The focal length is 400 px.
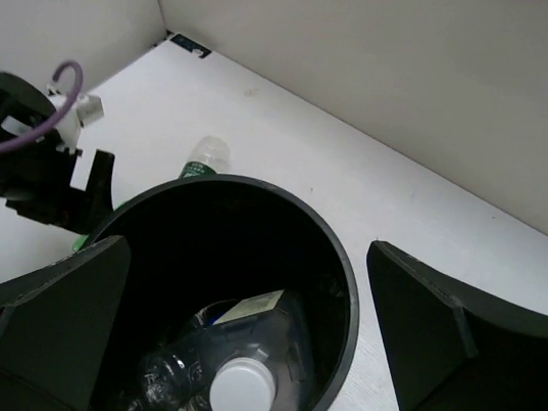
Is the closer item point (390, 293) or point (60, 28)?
point (390, 293)

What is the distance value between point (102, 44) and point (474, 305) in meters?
0.916

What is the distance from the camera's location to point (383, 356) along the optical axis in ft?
1.808

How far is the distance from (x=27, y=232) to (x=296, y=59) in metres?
0.560

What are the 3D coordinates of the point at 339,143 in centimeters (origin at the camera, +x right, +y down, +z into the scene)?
(12.3, -11.7, 76.1)

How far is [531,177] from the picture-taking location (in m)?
0.600

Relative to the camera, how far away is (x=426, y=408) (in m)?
0.099

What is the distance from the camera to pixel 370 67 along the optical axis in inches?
25.44

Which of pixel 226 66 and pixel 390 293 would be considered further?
pixel 226 66

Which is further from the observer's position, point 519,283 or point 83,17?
point 83,17

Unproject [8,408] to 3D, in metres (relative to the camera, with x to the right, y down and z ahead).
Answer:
(-0.054, 0.042, 0.080)

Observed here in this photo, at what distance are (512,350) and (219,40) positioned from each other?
2.877ft

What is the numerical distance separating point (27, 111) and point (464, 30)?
0.519 m

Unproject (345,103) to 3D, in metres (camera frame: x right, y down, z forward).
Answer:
(0.130, -0.186, 0.735)

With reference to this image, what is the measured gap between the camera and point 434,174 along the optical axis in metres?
0.719

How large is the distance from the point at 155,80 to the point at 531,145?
71.3 centimetres

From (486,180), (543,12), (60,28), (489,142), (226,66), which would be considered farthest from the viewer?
(226,66)

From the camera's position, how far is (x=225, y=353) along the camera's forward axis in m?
0.287

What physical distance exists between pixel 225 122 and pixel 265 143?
10.0 cm

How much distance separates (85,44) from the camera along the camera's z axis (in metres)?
0.795

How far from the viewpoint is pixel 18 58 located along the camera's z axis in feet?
2.315

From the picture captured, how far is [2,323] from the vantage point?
77mm

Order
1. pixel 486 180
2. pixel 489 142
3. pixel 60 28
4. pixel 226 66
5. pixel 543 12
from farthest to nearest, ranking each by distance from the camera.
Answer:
pixel 226 66, pixel 60 28, pixel 486 180, pixel 489 142, pixel 543 12
